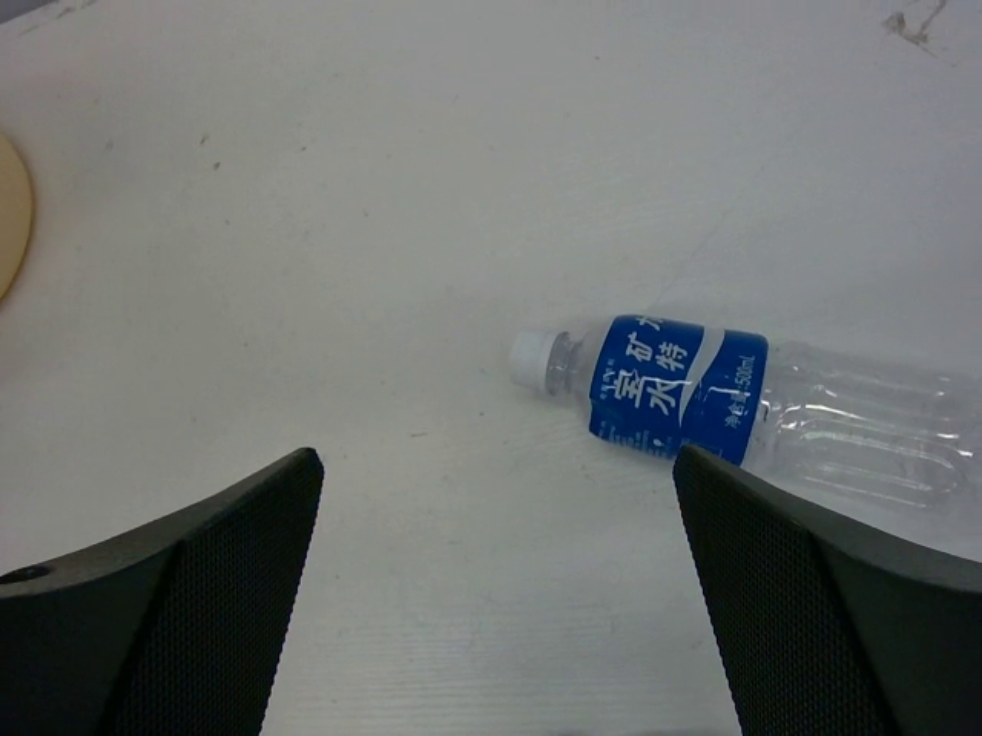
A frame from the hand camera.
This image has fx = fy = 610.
1. To centre the bottle near 817,420 in the next shot, should the wrist yaw right or left?
1) left
2) right
2)
2. Were the bottle near 817,420 dragged directly toward the gripper, would it drift left or right in this view?
1) right
2) left
2)
